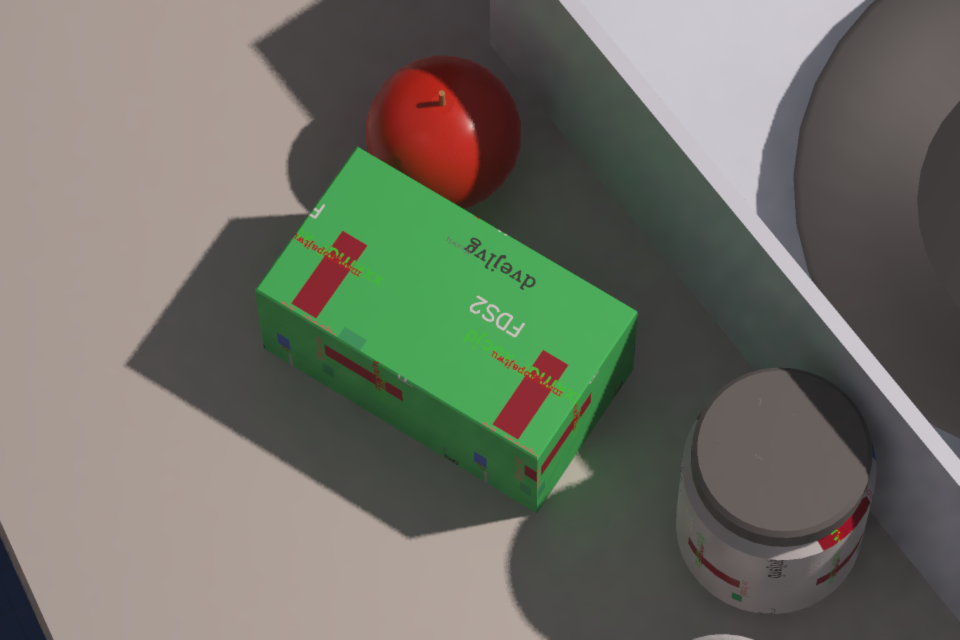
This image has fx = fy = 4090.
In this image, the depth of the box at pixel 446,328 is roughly 1.61 m.
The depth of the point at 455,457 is 1.65 m.
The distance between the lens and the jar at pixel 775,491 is 1.55 m.
